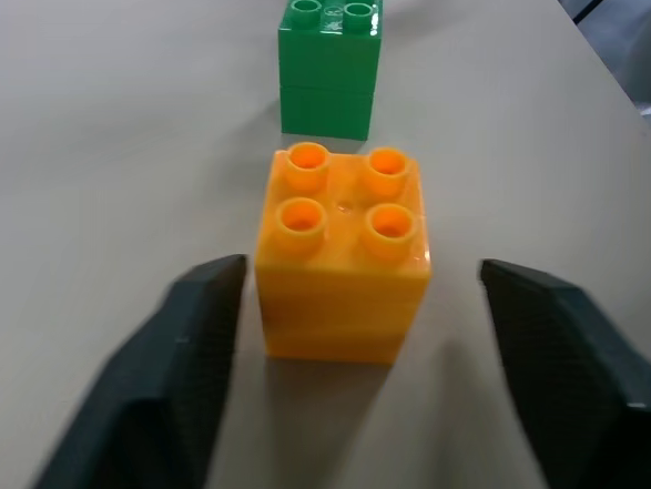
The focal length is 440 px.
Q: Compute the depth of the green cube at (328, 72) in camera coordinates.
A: 14.0 centimeters.
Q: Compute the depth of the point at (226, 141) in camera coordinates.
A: 15.6 centimeters.
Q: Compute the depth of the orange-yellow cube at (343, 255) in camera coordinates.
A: 7.9 centimeters.
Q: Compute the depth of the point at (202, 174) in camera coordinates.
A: 14.4 centimeters.
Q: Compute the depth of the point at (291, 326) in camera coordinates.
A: 9.1 centimeters.
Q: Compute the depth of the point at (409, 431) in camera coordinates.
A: 9.1 centimeters.
